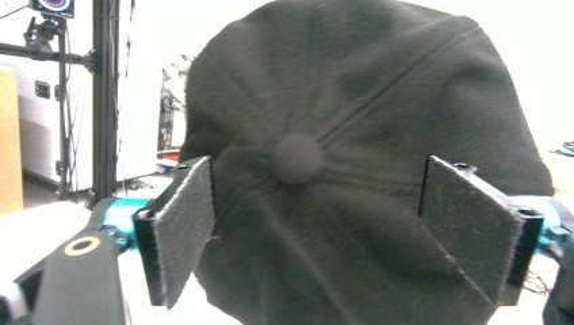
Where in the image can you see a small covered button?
(295, 157)

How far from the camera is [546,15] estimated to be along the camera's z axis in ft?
7.935

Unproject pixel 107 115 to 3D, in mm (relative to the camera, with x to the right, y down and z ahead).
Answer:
(-843, -218, 1378)

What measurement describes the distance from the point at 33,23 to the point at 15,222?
0.955 m

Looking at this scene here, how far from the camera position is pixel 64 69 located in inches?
47.37

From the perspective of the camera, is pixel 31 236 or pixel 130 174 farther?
pixel 130 174

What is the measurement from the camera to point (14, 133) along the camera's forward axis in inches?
67.13

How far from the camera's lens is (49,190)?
80.51 inches

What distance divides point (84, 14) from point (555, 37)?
131.88 inches

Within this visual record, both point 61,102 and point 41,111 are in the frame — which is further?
point 41,111

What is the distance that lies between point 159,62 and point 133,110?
0.456 m

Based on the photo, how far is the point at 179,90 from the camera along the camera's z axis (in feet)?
8.990

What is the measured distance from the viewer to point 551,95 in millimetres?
2494

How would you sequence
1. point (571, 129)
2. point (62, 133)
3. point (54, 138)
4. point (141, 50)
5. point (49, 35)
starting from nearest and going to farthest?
1. point (49, 35)
2. point (62, 133)
3. point (54, 138)
4. point (141, 50)
5. point (571, 129)

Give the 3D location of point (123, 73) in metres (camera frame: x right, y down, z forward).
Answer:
(-0.784, -0.425, 1.408)

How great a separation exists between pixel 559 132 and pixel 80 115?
3528 mm

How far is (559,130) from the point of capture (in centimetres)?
251.3

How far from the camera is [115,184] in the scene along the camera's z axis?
4.986 feet
